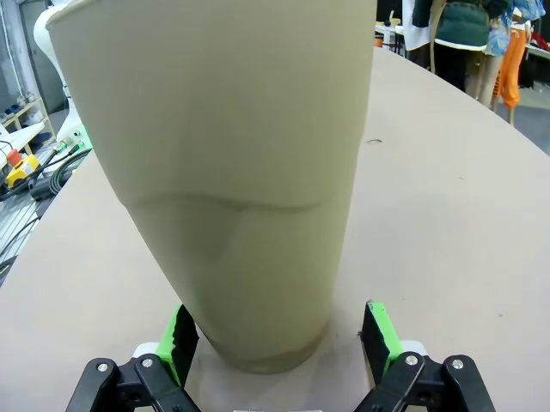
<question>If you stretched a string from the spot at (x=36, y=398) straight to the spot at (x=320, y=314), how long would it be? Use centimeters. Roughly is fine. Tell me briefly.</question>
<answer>The straight-line distance between the spot at (x=36, y=398) and the spot at (x=320, y=314) is 18 cm.</answer>
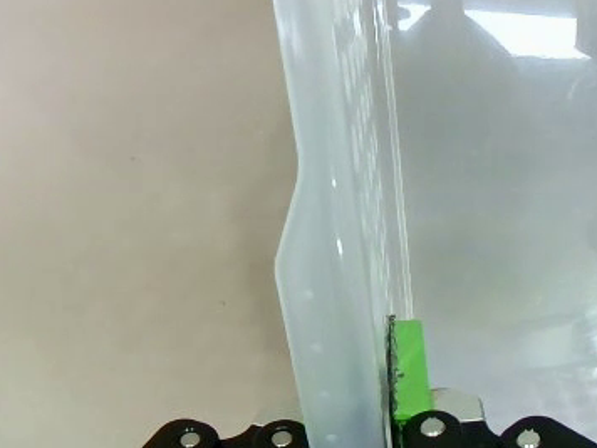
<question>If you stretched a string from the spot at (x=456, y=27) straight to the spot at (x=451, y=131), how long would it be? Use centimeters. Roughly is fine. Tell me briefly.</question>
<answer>The straight-line distance between the spot at (x=456, y=27) and the spot at (x=451, y=131) is 3 cm.</answer>
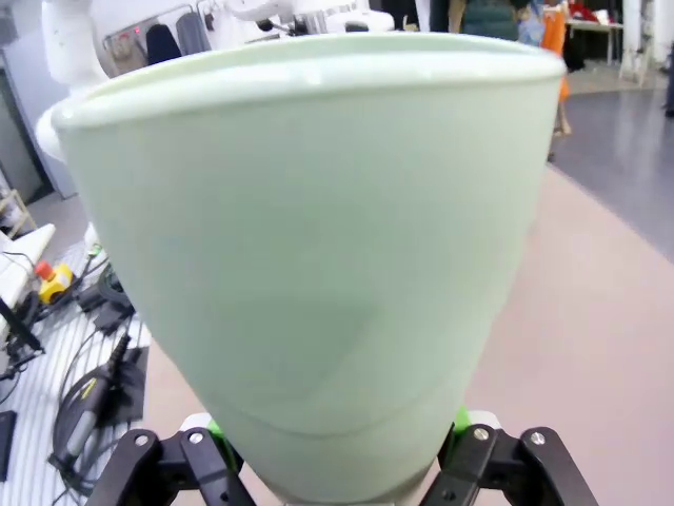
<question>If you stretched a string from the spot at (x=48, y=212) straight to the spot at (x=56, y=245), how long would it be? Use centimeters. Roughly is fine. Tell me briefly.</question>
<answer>The straight-line distance between the spot at (x=48, y=212) and the spot at (x=56, y=245) is 116 cm.</answer>
